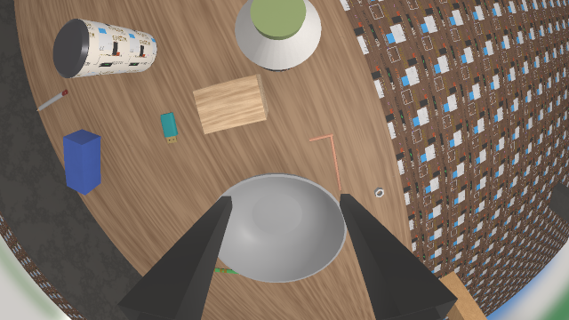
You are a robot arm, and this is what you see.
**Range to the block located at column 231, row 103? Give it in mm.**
215 millimetres

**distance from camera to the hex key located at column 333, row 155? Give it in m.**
0.297 metres

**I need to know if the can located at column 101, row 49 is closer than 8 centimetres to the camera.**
no

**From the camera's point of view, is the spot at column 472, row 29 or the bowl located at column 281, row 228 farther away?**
the spot at column 472, row 29

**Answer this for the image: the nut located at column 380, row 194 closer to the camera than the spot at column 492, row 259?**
yes

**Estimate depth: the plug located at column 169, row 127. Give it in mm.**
272 millimetres

